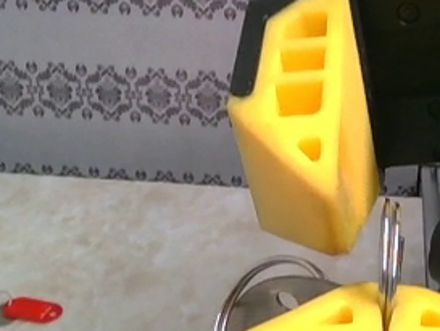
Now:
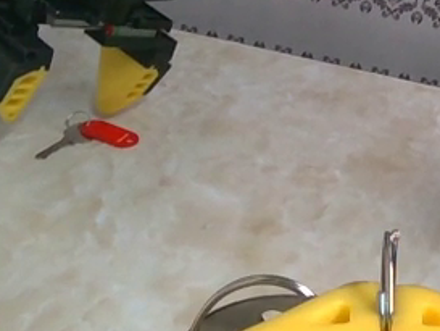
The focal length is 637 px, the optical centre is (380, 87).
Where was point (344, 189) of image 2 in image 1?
hidden
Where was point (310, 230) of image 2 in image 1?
out of view
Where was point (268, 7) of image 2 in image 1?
[190, 140]
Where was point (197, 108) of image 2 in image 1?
[122, 264]
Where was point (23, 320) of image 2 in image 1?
out of view
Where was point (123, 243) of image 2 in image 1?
out of view
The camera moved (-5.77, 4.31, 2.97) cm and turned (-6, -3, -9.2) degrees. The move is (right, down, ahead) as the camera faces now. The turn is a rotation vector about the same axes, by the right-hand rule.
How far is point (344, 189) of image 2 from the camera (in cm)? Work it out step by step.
Match in image 1: hidden, so can't triangulate
Estimated depth: about 49.4 cm
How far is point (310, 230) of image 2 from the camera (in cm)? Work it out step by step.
Match in image 1: out of view, so can't triangulate
Estimated depth: about 44.8 cm
